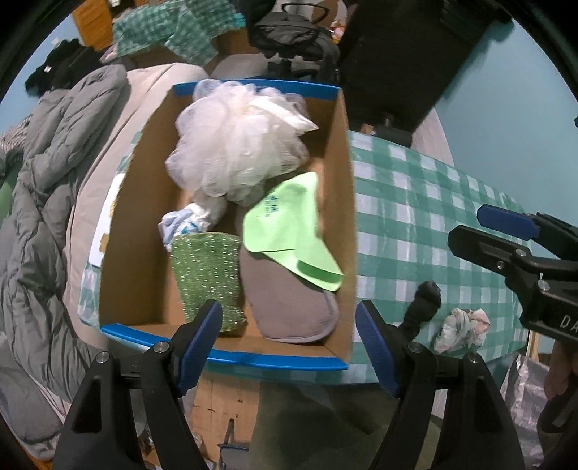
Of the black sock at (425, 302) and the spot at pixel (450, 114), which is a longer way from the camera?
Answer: The spot at pixel (450, 114)
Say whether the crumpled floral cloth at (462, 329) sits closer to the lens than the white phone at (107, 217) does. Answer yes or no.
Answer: Yes
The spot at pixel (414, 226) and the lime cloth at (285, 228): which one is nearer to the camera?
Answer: The lime cloth at (285, 228)
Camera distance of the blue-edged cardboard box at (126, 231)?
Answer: 18.9 cm
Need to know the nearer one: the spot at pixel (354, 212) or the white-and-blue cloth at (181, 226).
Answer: The spot at pixel (354, 212)
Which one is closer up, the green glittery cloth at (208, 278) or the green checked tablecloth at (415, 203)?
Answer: The green glittery cloth
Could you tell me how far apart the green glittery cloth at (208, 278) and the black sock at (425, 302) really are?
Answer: 26.9 cm
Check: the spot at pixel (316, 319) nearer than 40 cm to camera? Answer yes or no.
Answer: Yes
